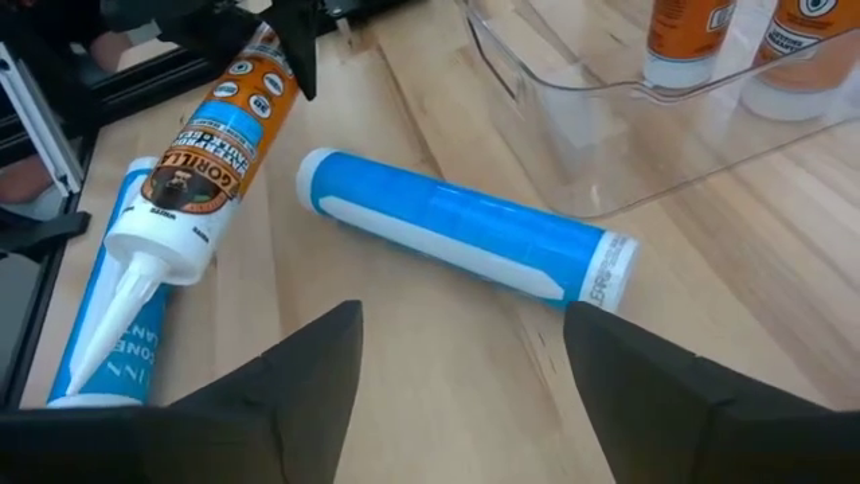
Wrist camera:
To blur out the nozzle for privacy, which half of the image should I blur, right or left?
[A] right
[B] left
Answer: [B]
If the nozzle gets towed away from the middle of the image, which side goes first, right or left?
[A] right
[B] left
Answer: [B]
